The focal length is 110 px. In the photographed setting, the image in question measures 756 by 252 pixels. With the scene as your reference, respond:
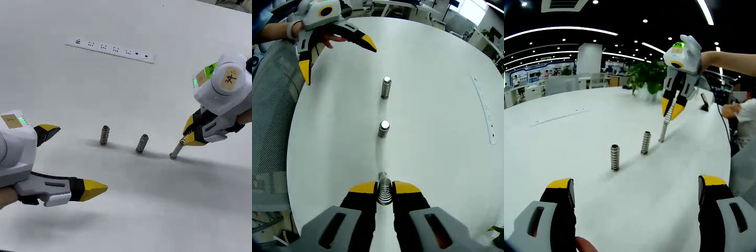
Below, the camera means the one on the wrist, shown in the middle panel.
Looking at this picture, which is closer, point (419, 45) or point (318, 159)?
point (318, 159)

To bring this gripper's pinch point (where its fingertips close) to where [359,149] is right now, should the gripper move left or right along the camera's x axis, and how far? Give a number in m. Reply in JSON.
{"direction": "left", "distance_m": 0.048}

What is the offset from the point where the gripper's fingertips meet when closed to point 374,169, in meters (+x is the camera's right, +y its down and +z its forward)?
(-0.020, 0.015, 0.072)

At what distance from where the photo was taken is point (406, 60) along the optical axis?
28.5cm

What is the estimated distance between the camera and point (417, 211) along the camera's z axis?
0.051 m

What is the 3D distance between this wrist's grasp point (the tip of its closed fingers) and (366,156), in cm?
8.6

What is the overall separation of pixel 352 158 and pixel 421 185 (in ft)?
0.482

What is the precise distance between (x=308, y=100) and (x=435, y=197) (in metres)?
0.370

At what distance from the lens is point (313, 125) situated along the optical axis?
0.217 m

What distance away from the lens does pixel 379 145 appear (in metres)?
0.208

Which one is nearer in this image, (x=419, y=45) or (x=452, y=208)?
(x=452, y=208)

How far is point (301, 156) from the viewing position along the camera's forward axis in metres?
0.195

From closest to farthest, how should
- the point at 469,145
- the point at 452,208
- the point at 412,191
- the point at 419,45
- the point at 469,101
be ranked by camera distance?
1. the point at 412,191
2. the point at 452,208
3. the point at 469,145
4. the point at 469,101
5. the point at 419,45

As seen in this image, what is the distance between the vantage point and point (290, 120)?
0.251m

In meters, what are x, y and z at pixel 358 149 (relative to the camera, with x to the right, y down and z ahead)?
(-0.038, 0.044, 0.205)

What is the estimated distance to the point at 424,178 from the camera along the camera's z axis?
189 mm

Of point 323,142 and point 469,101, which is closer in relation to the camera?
point 323,142

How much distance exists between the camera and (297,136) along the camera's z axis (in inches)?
8.18

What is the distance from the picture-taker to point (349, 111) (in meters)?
0.228

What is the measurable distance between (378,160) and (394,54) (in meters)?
0.303

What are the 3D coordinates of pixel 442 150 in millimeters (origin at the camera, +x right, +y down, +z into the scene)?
(140, 52, 207)

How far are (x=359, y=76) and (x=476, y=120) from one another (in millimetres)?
357

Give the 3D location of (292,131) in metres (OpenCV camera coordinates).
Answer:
(-0.208, 0.011, 0.211)

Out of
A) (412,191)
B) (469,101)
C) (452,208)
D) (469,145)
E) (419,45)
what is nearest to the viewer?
(412,191)

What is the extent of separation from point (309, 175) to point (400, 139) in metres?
0.207

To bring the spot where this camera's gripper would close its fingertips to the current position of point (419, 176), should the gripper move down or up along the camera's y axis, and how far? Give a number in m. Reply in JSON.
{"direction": "down", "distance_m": 0.032}

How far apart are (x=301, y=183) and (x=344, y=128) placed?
16.2 cm
